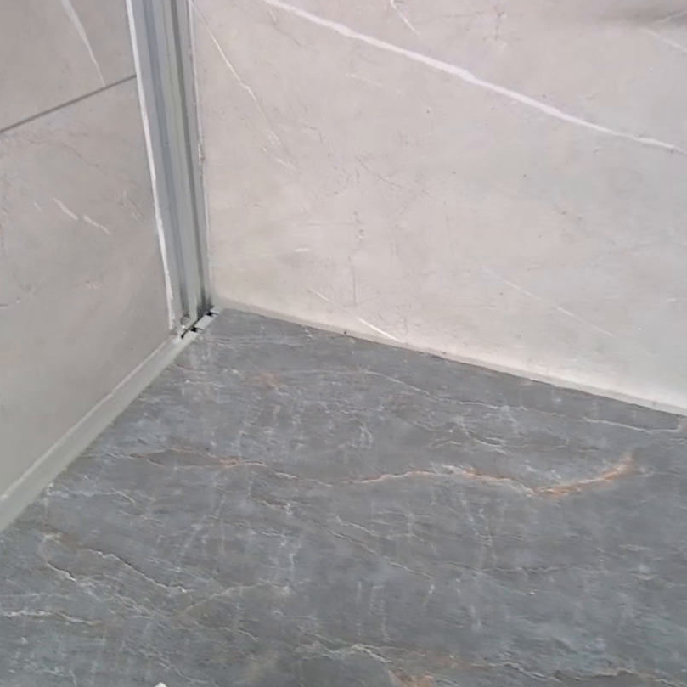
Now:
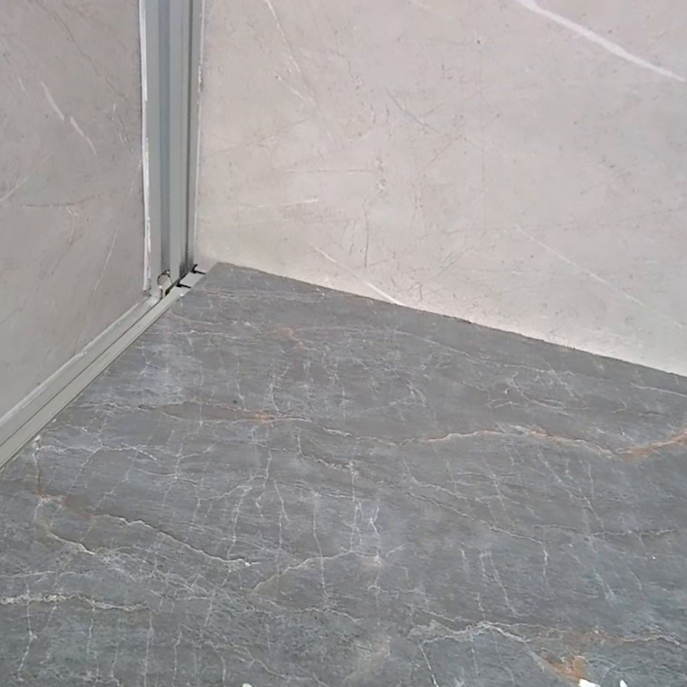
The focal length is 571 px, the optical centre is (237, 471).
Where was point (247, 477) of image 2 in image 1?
[201, 517]
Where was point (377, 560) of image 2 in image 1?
[286, 590]
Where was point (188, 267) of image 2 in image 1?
[205, 309]
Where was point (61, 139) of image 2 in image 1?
[76, 235]
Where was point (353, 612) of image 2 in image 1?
[254, 632]
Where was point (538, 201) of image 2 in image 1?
[500, 245]
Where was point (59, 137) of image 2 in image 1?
[74, 234]
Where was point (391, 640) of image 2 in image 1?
[277, 655]
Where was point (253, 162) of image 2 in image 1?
[249, 221]
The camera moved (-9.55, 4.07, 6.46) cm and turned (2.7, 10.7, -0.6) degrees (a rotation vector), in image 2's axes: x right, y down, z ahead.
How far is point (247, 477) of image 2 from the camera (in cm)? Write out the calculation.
In image 1: (201, 517)
Lens distortion: small
With the camera's turn undone = (201, 517) rotated by (-2.7, -10.7, 0.6) degrees = (90, 545)
Shift in x = 90 - 247 = -157 px
Pixels from centre = 90 - 237 = -147 px
Depth = (focal length * move right - pixels from centre * move ahead) / shift = (571 * (-9.55) - (-147) * 6.46) / (-157) = (-5453.05 - (-949.62)) / (-157) = -4503.43 / (-157) = 28.7 cm
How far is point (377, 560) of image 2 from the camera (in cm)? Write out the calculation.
In image 1: (286, 590)
Lens distortion: small, but non-square pixels can throw off triangulation
Depth by eye ~ 25.4 cm
